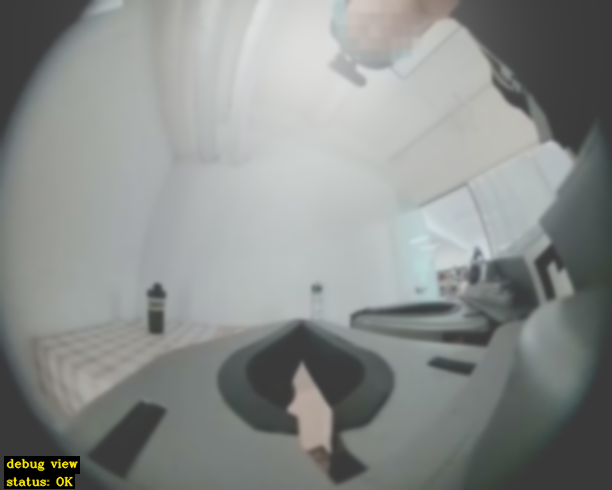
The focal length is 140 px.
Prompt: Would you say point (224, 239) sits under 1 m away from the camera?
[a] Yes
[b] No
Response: a

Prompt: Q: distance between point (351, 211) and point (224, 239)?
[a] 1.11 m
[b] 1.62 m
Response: a

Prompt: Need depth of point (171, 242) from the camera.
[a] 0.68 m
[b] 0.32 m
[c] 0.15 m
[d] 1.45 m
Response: a

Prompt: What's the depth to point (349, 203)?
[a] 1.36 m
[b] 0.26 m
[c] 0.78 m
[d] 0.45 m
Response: a

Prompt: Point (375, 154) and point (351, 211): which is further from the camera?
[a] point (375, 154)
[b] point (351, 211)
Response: a

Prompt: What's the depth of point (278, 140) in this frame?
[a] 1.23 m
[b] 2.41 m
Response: a

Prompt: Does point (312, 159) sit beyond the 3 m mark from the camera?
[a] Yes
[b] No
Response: b

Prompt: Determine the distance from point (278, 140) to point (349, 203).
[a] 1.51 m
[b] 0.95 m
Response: b

